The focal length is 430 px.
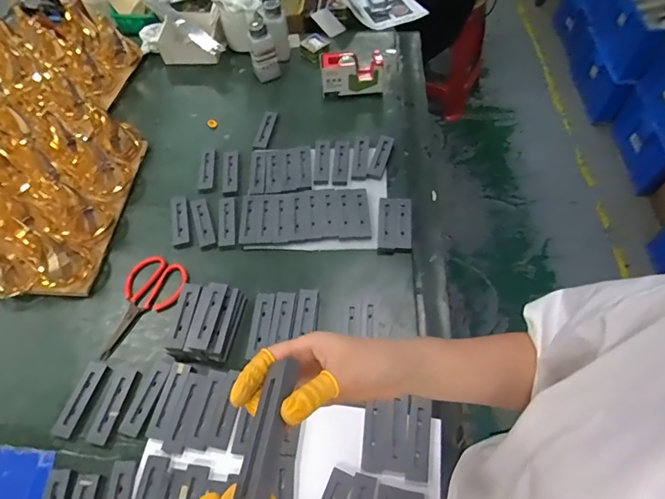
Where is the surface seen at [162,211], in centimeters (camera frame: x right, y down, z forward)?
(-32.0, -7.2, 80.7)

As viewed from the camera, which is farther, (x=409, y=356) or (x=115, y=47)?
(x=115, y=47)

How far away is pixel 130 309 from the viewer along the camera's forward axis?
2.340 feet

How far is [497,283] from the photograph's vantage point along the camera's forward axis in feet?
5.040

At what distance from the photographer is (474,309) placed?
150.1 cm

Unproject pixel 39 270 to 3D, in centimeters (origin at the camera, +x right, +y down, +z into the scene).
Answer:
(-50.5, 3.6, 73.5)

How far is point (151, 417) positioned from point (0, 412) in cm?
23.5

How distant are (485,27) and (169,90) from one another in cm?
133.9

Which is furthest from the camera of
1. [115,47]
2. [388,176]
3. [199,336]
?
[115,47]

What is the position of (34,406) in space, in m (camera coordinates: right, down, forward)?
(-0.448, 0.236, 0.642)

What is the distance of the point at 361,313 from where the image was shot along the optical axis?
0.698m

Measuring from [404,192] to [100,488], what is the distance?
0.672 meters

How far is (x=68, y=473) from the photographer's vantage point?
587 millimetres

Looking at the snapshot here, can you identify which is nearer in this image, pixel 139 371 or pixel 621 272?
pixel 139 371

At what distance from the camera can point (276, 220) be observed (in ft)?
2.587

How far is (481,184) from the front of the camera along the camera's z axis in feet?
5.581

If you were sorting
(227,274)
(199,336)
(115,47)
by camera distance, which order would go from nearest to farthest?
(199,336), (227,274), (115,47)

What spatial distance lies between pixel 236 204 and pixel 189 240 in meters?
0.109

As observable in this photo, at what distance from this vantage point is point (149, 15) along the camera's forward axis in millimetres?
1090

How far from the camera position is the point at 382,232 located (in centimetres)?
76.6

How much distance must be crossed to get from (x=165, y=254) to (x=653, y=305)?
0.707m

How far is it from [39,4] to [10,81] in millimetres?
274

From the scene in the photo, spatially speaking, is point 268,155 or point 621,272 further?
point 621,272
